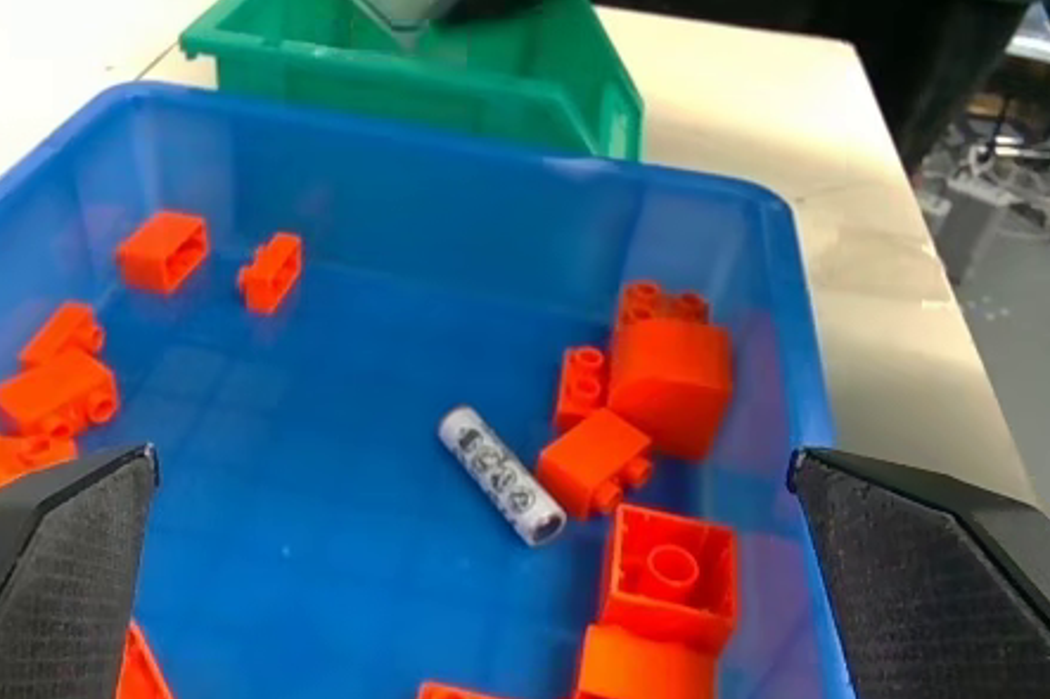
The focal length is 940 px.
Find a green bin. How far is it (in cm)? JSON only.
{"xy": [351, 67], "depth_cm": 32.1}
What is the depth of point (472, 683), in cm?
22.1
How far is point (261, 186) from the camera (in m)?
0.336
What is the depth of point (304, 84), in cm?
32.9
